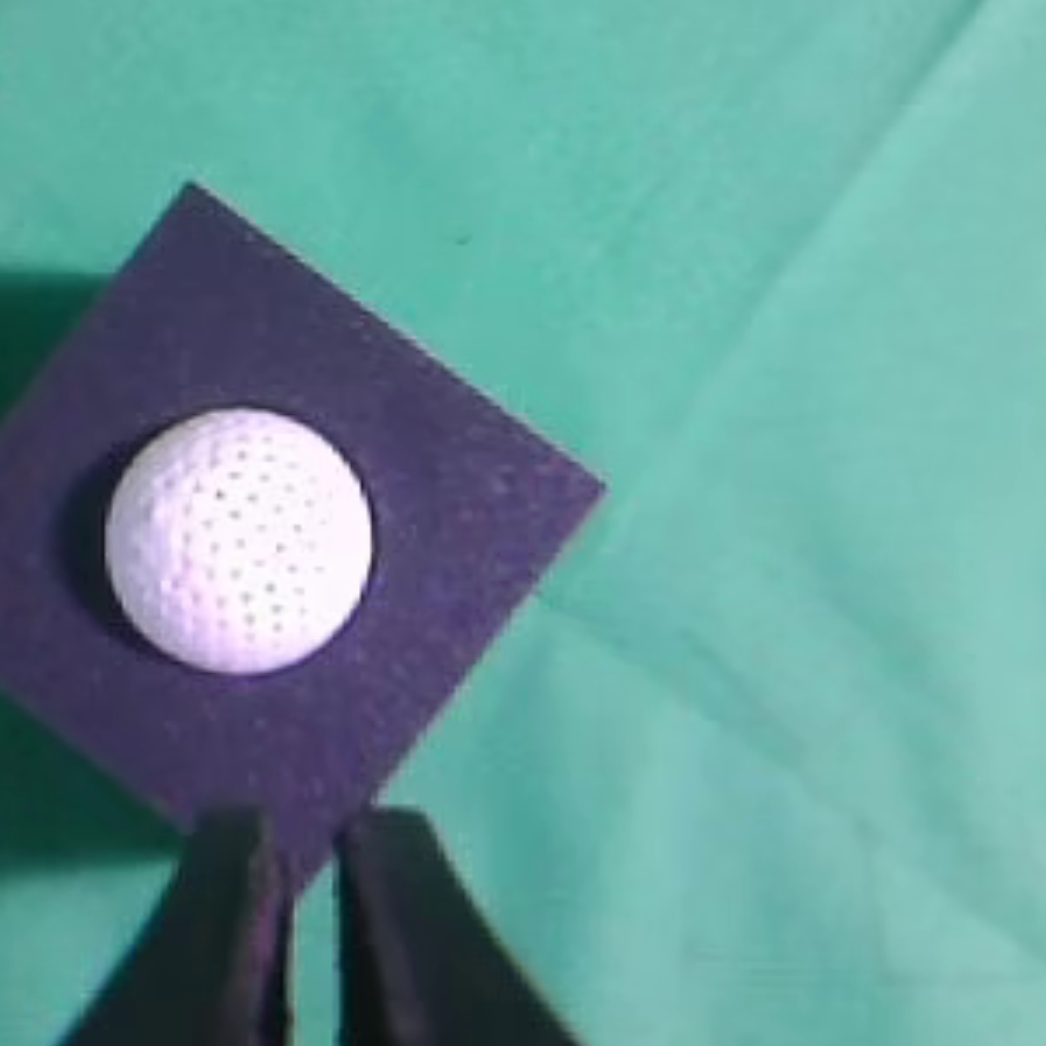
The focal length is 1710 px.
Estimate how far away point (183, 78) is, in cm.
34.8
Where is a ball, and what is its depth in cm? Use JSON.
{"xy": [239, 543], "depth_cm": 24.6}
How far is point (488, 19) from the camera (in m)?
0.346
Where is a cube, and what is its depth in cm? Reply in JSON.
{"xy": [411, 536], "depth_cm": 25.7}
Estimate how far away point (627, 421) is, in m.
0.337
